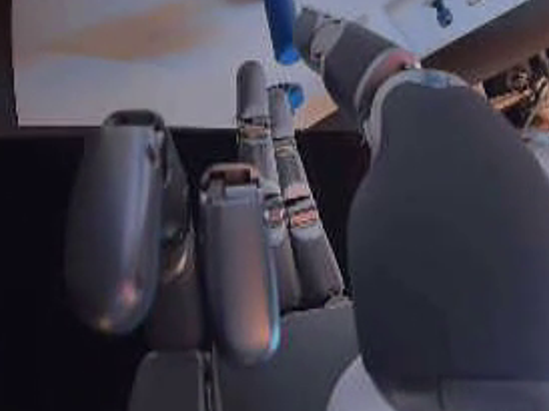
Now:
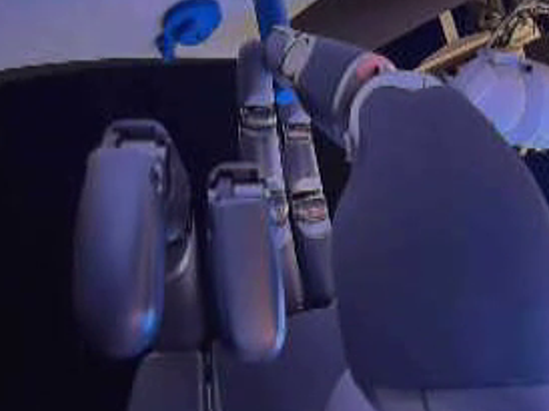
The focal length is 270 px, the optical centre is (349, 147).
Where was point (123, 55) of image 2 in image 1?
[205, 126]
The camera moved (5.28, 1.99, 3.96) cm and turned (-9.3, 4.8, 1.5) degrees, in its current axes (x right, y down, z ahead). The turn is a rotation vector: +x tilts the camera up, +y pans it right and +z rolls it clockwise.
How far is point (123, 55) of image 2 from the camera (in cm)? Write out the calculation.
Match in image 1: (205, 126)
Lens distortion: too large to triangulate
Estimated depth ≈ 22.0 cm
